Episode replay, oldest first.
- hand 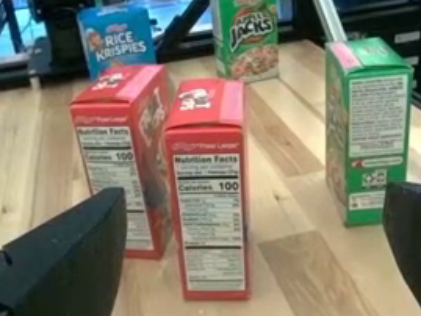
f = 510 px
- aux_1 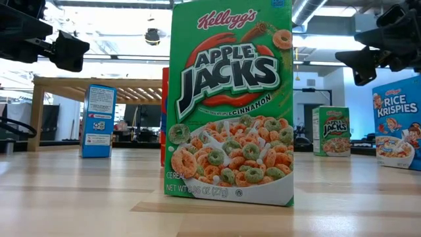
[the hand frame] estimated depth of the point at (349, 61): 0.336 meters.
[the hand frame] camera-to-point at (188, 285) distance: 0.322 meters.
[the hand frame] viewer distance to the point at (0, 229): 0.420 meters.
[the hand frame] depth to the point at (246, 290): 0.320 meters.
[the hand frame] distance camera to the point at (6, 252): 0.077 meters.
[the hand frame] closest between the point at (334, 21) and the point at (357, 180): The point at (357, 180).
